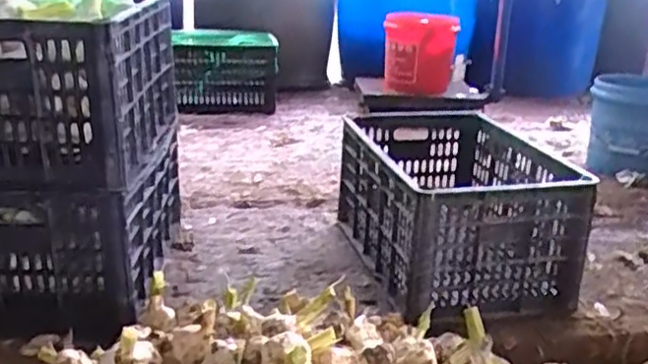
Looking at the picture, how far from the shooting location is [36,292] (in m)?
1.016

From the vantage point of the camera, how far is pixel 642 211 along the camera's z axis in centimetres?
166.1

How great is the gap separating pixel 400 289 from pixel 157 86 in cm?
59.2

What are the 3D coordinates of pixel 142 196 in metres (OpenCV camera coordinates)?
(-0.285, 0.022, 1.065)

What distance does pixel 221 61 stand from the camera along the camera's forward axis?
2779 mm

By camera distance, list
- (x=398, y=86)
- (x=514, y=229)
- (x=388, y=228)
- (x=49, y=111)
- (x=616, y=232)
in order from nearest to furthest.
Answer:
1. (x=49, y=111)
2. (x=514, y=229)
3. (x=388, y=228)
4. (x=616, y=232)
5. (x=398, y=86)

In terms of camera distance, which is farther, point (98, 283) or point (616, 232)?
point (616, 232)

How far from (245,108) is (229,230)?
1.439 metres

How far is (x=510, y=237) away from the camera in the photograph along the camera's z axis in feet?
3.529

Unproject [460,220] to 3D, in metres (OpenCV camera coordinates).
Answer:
(0.205, 0.059, 1.023)

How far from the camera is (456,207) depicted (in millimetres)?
998

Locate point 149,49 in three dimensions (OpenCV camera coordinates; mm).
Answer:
(-312, -236, 1213)

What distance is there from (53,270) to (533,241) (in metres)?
0.740

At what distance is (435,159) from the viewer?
1510 mm

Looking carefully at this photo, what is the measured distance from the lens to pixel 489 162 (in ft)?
4.890

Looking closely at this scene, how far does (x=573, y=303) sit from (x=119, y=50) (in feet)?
2.675

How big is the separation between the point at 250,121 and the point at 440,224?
6.127 ft

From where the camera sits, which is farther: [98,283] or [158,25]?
[158,25]

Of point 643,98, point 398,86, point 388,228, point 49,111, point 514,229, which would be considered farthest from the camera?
point 398,86

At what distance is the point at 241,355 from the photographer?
2.112 ft

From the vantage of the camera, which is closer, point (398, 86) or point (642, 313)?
point (642, 313)

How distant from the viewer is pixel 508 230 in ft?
3.509

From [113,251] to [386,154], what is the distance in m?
0.693
